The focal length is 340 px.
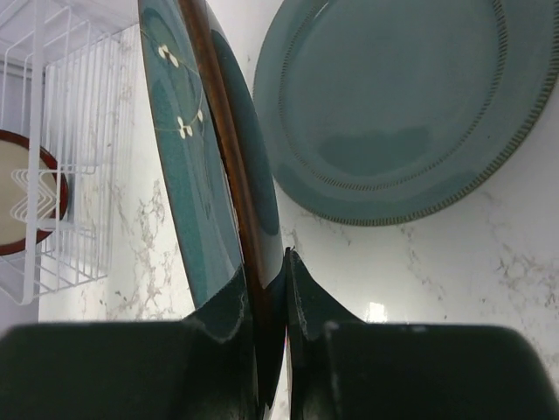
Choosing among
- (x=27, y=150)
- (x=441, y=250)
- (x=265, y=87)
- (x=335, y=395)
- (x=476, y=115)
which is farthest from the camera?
(x=27, y=150)

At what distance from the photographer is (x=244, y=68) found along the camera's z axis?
347mm

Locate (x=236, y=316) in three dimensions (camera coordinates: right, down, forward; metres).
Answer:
(-0.010, 0.025, 0.079)

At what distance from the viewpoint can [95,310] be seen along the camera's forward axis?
558 millimetres

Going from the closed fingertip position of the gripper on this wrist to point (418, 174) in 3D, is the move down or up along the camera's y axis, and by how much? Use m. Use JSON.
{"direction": "up", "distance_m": 0.045}

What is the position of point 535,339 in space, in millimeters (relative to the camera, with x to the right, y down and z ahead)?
(150, 75, 197)

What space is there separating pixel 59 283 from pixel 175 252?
0.39m

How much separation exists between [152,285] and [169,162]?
0.28 metres

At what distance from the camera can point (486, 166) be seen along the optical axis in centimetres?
19.6

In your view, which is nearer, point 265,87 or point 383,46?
point 383,46

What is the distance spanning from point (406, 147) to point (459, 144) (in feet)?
0.12

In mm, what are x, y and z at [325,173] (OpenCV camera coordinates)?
(38, -29, 272)

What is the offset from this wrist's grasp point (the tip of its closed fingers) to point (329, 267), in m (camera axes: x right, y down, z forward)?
(0.045, 0.026, 0.134)

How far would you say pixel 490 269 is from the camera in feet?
0.69

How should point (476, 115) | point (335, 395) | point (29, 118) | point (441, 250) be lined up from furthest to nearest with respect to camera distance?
point (29, 118), point (441, 250), point (476, 115), point (335, 395)

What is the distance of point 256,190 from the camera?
0.11 metres

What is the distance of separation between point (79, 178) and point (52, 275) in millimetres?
226

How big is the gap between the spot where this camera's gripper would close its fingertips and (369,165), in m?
0.14

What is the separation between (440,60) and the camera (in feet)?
0.76

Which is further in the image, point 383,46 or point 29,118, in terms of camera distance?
point 29,118

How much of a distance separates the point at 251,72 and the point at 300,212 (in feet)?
0.50

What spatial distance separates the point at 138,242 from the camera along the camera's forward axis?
1.557 feet

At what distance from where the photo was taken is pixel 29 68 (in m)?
0.70

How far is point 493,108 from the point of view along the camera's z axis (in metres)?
0.20

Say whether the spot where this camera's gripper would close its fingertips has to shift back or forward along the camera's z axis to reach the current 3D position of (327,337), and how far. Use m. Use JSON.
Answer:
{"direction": "back", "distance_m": 0.115}

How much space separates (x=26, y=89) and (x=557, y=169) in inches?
35.64

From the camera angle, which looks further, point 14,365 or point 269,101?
point 269,101
